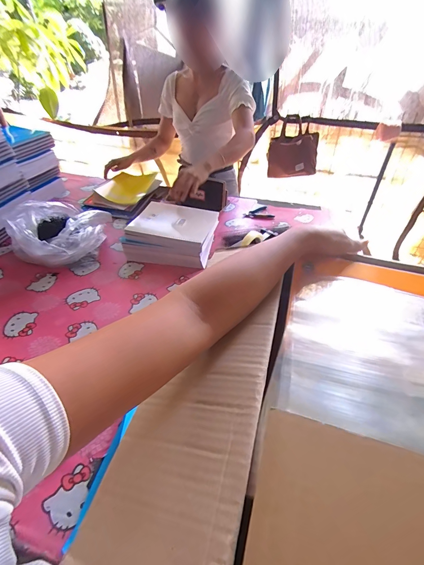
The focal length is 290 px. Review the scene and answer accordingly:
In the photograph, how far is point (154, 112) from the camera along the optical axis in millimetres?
1942

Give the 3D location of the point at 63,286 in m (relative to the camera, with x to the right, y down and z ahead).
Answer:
(-0.425, 0.011, 0.819)

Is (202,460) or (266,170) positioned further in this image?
(266,170)

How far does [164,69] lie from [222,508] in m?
2.053

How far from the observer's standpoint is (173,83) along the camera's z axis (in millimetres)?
1203

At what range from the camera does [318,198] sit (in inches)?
70.43

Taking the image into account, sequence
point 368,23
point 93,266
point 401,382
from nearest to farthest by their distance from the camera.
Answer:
point 401,382 → point 93,266 → point 368,23

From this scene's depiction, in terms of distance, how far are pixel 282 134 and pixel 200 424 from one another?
165.6cm

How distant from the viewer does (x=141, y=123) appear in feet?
6.044

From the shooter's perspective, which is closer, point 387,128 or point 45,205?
point 45,205

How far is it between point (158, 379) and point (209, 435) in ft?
0.221

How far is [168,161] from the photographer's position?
6.767 ft

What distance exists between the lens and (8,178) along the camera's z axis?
0.932m

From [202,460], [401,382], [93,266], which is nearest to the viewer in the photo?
[202,460]

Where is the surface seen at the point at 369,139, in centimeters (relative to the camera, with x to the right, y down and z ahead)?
(82.8, -75.4, 150.4)

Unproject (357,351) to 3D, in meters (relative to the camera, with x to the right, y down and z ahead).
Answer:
(0.160, 0.076, 0.314)

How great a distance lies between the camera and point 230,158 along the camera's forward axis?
1.057 metres

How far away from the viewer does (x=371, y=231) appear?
5.866 ft

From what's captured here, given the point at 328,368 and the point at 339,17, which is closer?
the point at 328,368

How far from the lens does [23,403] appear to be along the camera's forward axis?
176 mm

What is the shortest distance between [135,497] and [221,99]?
1268 millimetres

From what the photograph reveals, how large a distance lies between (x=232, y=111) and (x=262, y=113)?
634 millimetres

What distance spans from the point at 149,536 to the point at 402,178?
6.320ft
